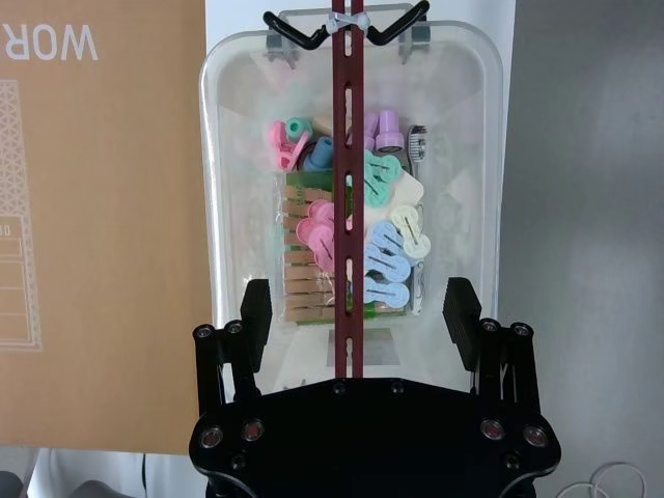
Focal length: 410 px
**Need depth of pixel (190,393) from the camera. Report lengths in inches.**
19.9 inches, roughly.

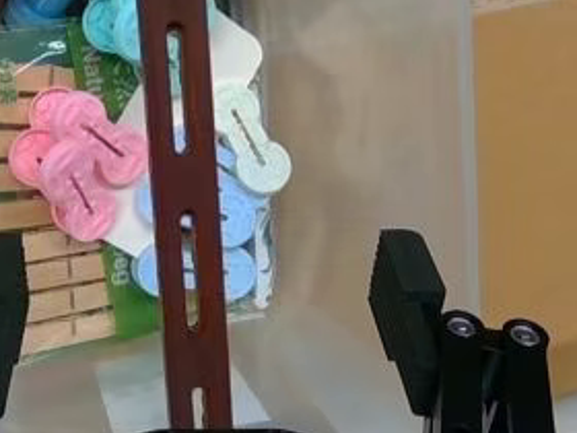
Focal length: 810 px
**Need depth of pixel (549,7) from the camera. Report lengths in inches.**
17.5 inches, roughly.

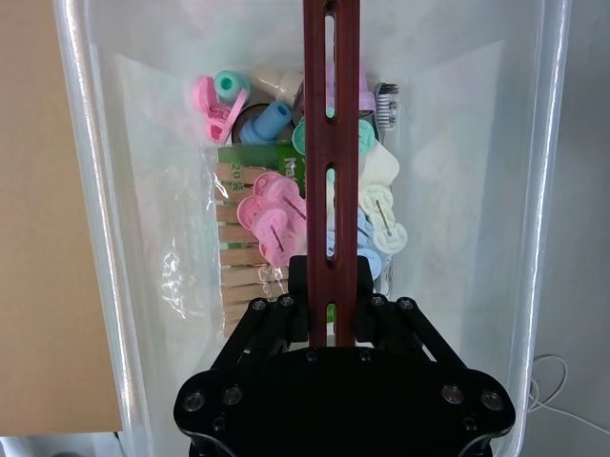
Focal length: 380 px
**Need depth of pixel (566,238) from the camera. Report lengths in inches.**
37.3 inches, roughly.

